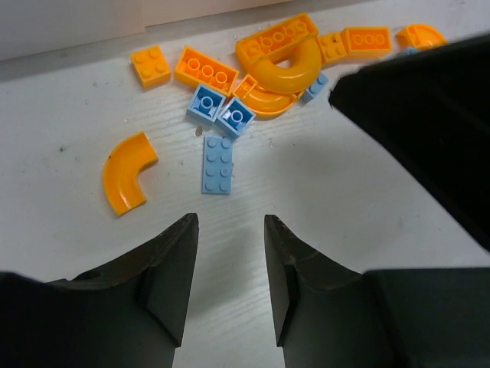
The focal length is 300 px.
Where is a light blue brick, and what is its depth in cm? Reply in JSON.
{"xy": [235, 116], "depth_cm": 16.8}
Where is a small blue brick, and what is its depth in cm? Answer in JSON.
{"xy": [218, 147], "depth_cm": 16.8}
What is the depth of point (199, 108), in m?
0.163
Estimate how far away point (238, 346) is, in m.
0.169
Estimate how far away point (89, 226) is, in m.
0.153
